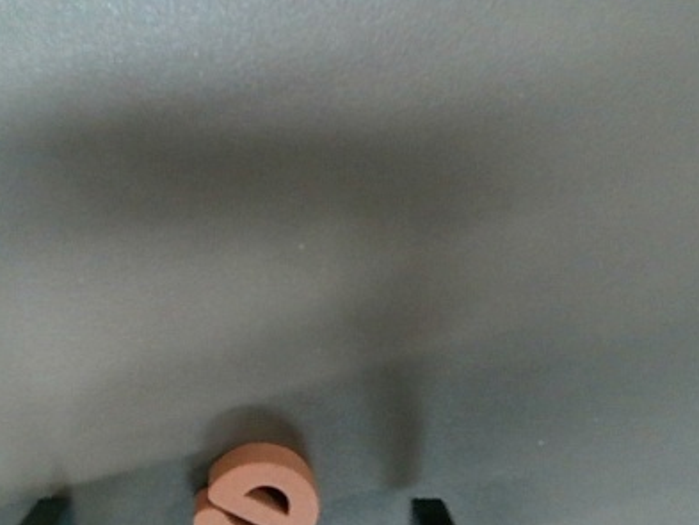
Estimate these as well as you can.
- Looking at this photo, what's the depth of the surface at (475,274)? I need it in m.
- I'd say 0.143 metres.
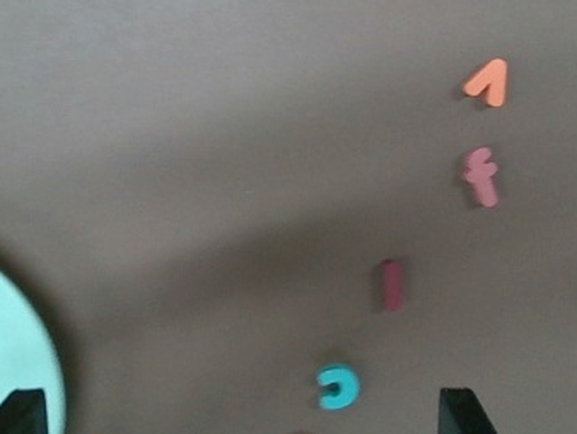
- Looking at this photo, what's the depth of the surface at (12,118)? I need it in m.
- I'd say 0.334 metres.
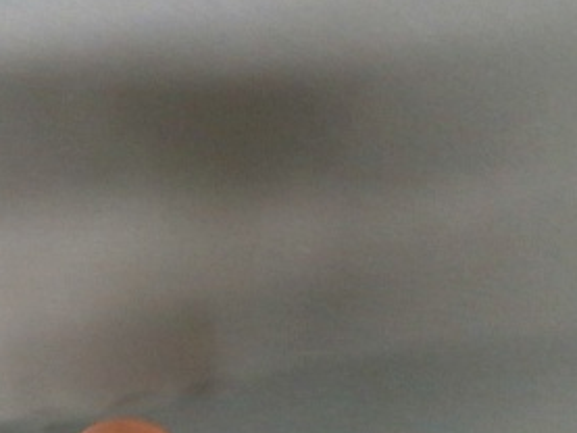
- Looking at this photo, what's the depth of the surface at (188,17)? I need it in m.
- I'd say 0.145 metres.
